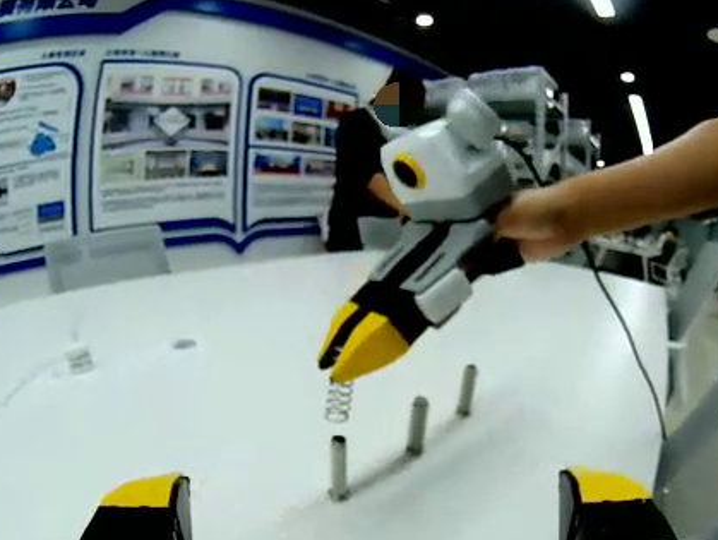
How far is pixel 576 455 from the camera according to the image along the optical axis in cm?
27.5

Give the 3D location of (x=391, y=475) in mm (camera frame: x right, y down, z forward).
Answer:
(27, 170, 267)

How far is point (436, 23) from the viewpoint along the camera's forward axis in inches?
122.93

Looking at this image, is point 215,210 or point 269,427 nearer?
point 269,427

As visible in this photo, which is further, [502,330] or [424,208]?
[502,330]

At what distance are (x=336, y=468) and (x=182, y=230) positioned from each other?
2.156 m

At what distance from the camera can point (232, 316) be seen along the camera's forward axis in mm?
651

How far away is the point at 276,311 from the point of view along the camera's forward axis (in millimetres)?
697

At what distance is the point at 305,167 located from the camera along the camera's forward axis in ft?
8.423

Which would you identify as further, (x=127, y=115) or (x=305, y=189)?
(x=305, y=189)

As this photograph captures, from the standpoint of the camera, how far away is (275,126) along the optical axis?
2337mm

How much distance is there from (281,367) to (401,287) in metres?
0.295

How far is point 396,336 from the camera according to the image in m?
0.208

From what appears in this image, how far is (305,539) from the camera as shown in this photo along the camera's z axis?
197 mm

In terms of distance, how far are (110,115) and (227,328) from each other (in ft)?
6.104

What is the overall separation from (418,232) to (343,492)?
20.5 centimetres

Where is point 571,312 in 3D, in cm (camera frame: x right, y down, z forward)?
(50.6, 9.2, 75.7)

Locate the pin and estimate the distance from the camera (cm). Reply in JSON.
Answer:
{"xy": [336, 467], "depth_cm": 23.2}
